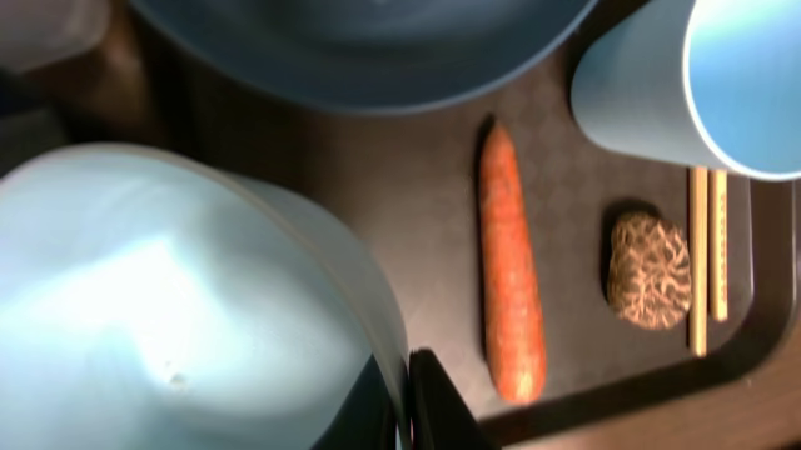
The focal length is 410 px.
(1) Relative to the carrot, tell me if the light-blue cup is right or left in the image.
Solution: right
(2) Does the carrot come in wider than 1 cm?
Solution: yes
(3) As the frame is displayed, does the light-blue cup sit down or up from the carrot?
Solution: up
(4) in terms of distance from the camera, is the carrot farther or closer than the light-blue cup?
Solution: farther
